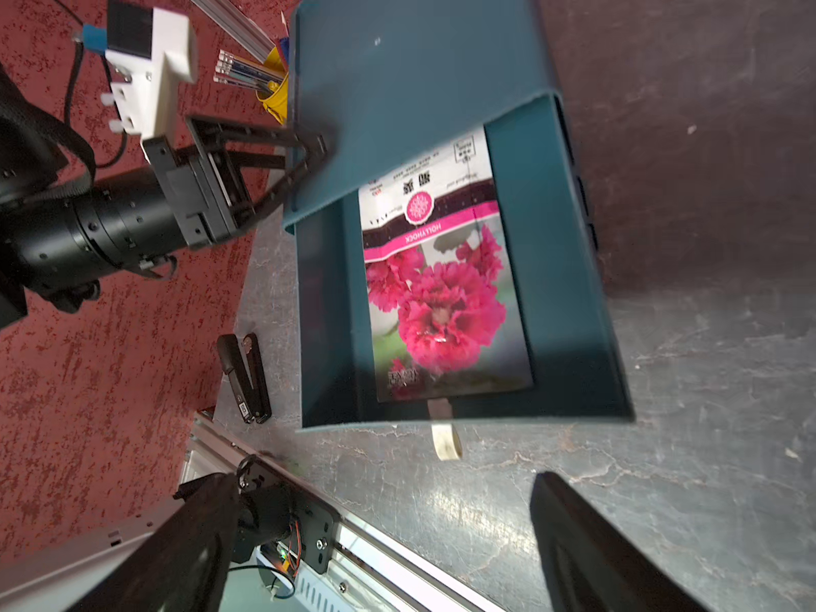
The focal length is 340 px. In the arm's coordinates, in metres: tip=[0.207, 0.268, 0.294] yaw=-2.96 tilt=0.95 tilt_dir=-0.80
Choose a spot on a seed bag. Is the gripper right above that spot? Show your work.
Seed bag: pixel (441, 297)
Spot straight below the gripper: (573, 436)
Offset right in the picture ≈ -0.042 m
Offset up in the picture ≈ 0.091 m
Picture right, in the arm's axes = (cos(yaw), sin(yaw)) = (cos(-2.96), sin(-2.96)) = (-0.984, -0.181)
Picture up, in the arm's axes = (-sin(yaw), cos(yaw)) = (0.181, -0.984)
Move = offset right * picture right + offset up * picture up = -0.042 * (-0.984, -0.181) + 0.091 * (0.181, -0.984) = (0.058, -0.082) m
Goal = tip + move = (0.207, 0.268) + (0.058, -0.082) = (0.265, 0.186) m
Length of the move = sqrt(0.058^2 + (-0.082)^2) = 0.100 m
Lined up (within 0.02 m)? 0.100 >= 0.02, so no
